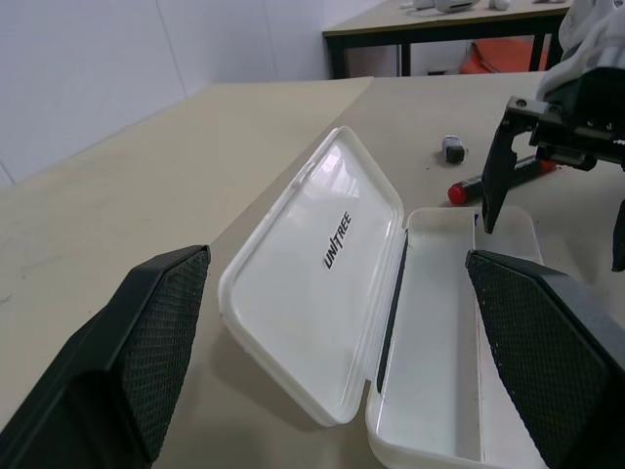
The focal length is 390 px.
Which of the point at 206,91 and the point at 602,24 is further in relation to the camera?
the point at 206,91

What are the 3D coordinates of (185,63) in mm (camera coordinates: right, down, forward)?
(-257, -351, 781)

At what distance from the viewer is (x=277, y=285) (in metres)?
0.166

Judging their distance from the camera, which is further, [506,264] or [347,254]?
[347,254]

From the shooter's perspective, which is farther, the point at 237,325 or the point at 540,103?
the point at 540,103

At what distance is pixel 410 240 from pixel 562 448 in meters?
0.224

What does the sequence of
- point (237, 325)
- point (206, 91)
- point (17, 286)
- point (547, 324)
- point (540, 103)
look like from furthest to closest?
point (206, 91) → point (17, 286) → point (540, 103) → point (237, 325) → point (547, 324)

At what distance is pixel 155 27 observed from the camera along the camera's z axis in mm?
715

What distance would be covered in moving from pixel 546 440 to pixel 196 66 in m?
0.884

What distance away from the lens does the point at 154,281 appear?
7.2cm

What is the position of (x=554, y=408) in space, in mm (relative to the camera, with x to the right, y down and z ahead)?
(43, 31, 67)

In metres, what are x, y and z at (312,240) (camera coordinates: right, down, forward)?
(0.001, 0.003, 0.199)

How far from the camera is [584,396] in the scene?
61mm

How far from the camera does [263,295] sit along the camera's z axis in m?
0.157

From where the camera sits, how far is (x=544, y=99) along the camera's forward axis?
0.237m

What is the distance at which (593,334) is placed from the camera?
61 millimetres

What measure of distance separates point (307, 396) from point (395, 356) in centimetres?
7.0

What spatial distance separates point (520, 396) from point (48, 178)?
642 mm

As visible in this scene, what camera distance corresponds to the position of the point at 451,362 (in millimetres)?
198

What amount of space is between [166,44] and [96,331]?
81.6 cm

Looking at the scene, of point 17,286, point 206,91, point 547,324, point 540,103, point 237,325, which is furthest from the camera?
point 206,91

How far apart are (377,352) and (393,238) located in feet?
0.307

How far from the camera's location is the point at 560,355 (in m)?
0.066
